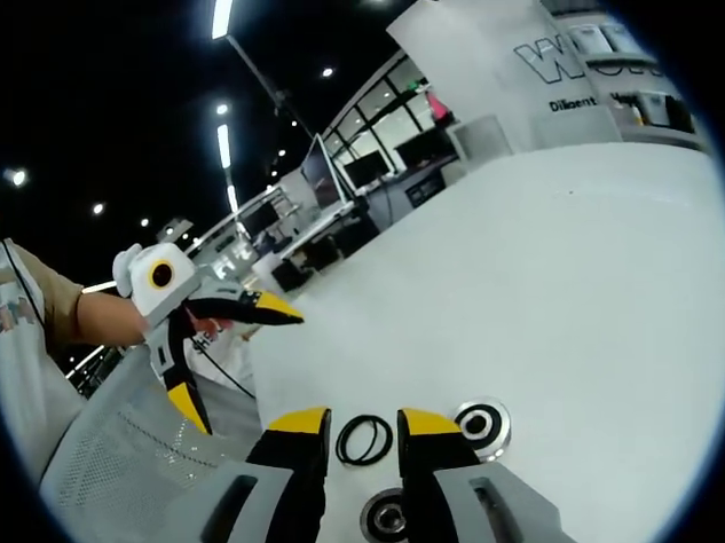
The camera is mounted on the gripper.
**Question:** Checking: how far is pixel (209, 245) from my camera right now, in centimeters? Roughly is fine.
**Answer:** 403 centimeters or so.

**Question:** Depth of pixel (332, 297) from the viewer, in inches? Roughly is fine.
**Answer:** The camera is 18 inches from pixel (332, 297).

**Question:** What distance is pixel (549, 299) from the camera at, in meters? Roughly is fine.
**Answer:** The depth is 0.17 meters.

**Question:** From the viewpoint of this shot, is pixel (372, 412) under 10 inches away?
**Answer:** yes

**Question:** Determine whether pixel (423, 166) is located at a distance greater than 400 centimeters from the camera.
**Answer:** no

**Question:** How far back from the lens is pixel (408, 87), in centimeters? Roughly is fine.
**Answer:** Close to 269 centimeters.

